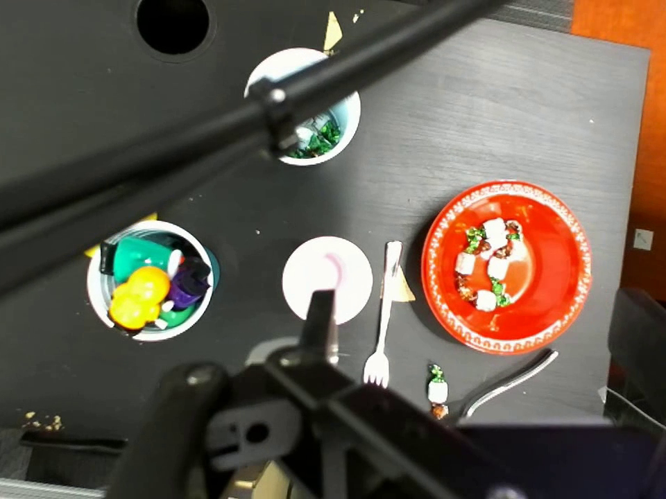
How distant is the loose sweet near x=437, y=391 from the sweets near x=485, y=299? 0.114 metres
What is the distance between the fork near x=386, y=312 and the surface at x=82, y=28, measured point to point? 0.426 metres
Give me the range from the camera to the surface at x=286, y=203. 0.546 metres
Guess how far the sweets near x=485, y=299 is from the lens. 0.538 metres
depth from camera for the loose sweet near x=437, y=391 0.549 metres
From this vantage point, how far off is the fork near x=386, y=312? 0.548 metres
